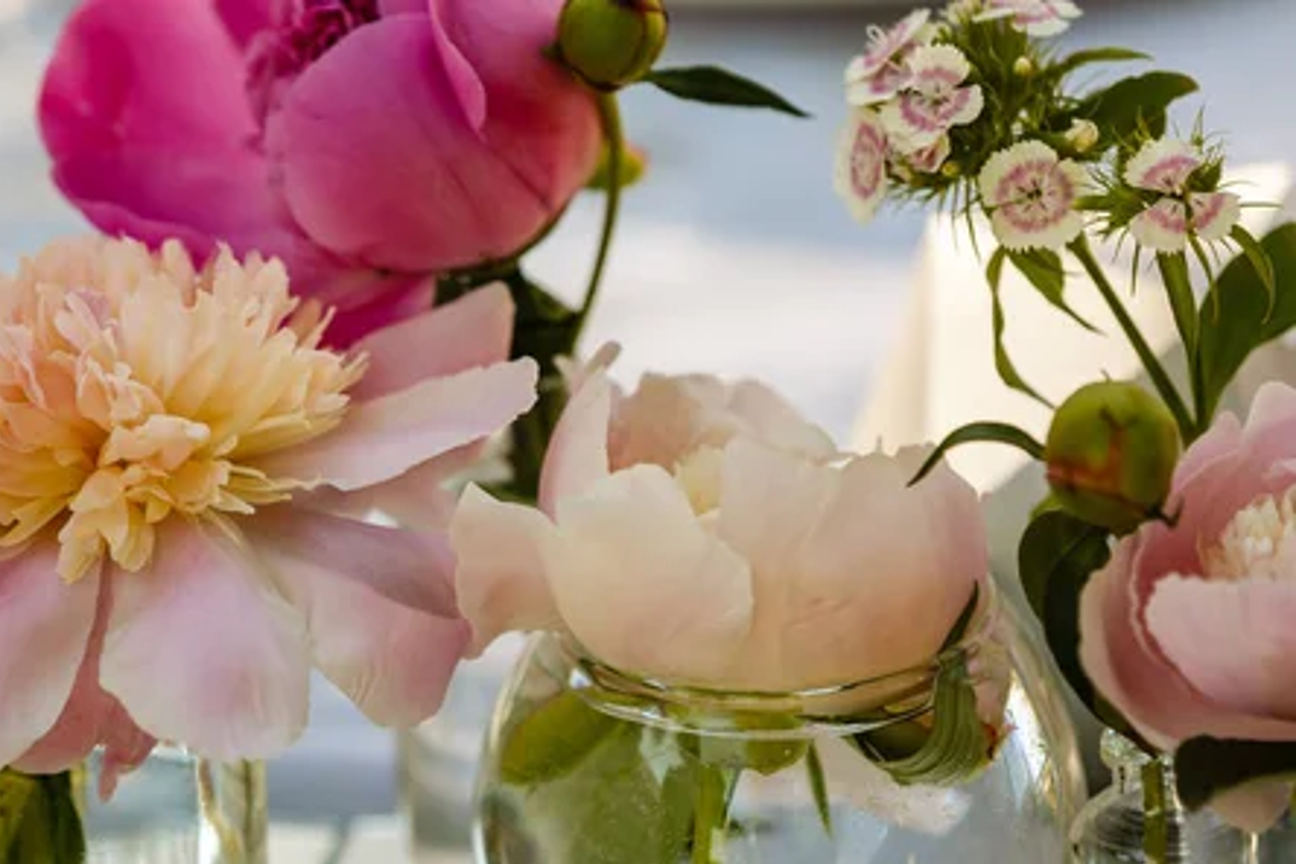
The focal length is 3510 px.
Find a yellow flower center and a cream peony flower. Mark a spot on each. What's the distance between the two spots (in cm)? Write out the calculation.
Yellow flower center: pixel (109, 398), depth ≈ 68.4 cm
Cream peony flower: pixel (725, 544), depth ≈ 66.7 cm
Difference across the image ≈ 12.2 cm
Depth difference = 68.4 - 66.7 = 1.7 cm
Straight-line distance = sqrt(difference across the image^2 + depth difference^2) = sqrt(12.2^2 + 1.7^2) = 12.3 cm
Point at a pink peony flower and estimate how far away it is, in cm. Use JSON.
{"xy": [109, 512], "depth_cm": 68.9}
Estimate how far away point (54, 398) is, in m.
0.686
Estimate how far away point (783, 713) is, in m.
0.698
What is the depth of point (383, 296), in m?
0.782
